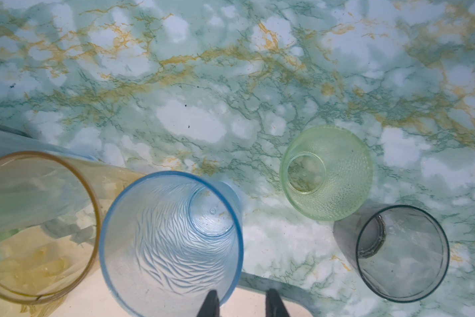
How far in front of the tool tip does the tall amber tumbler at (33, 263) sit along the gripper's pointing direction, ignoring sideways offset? 0.048 metres
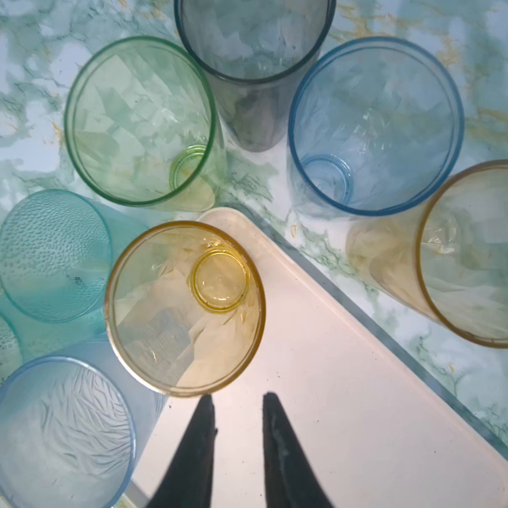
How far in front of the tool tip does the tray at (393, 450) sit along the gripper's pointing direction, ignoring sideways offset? 0.101 metres
